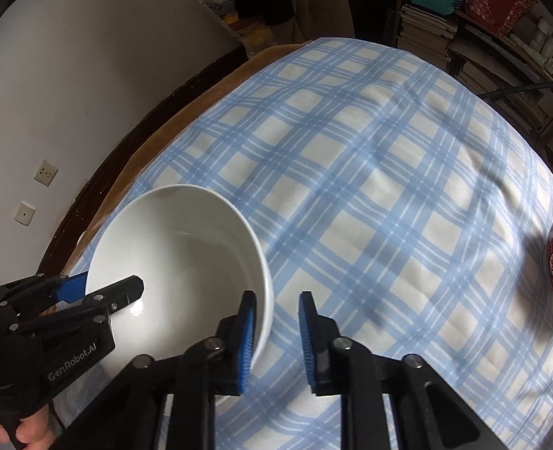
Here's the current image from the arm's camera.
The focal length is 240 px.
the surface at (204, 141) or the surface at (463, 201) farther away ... surface at (204, 141)
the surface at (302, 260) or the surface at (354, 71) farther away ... surface at (354, 71)
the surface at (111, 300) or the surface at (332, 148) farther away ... surface at (332, 148)
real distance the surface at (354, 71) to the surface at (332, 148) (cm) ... 14
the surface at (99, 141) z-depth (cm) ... 70
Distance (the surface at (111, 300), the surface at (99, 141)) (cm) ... 91
